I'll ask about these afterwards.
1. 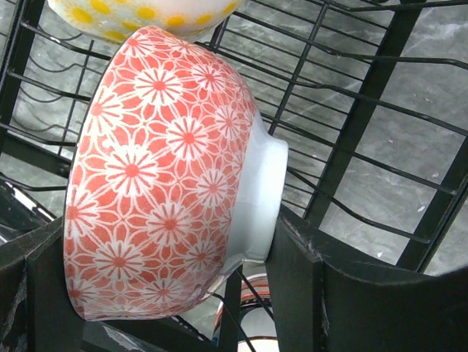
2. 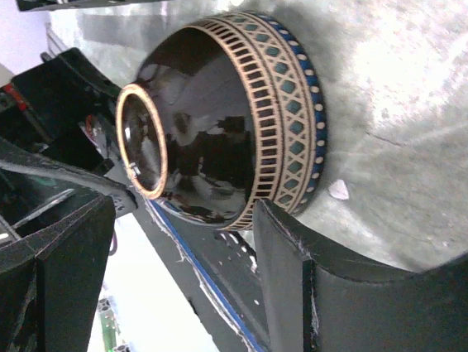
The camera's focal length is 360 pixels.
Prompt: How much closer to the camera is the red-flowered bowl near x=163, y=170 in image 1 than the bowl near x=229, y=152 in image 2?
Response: 0.040 m.

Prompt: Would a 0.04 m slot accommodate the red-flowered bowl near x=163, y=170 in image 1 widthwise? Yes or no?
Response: No.

